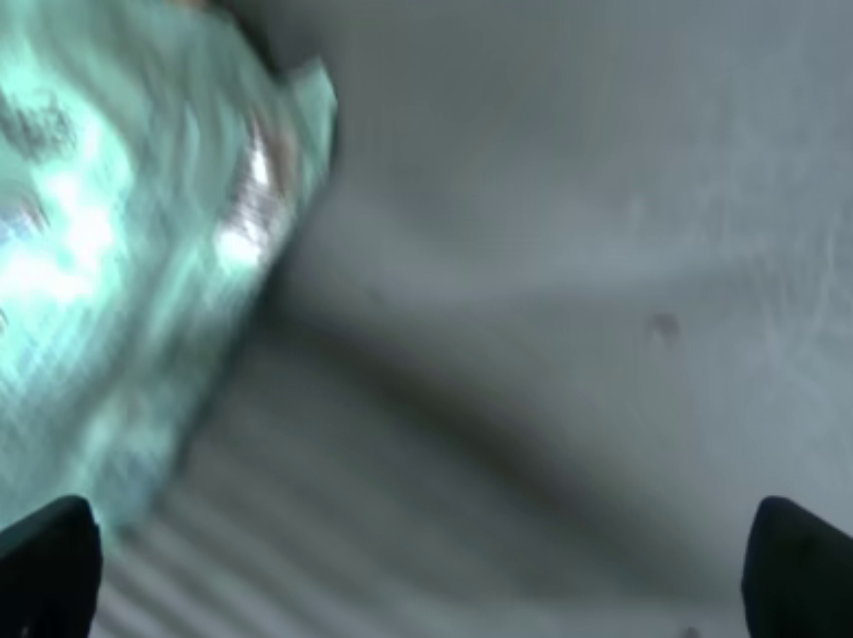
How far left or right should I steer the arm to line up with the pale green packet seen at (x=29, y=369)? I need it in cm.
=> Close to 7 cm to the left.
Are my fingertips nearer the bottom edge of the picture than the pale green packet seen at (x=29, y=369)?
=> Yes.
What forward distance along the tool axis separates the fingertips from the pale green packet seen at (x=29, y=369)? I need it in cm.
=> Around 4 cm forward.
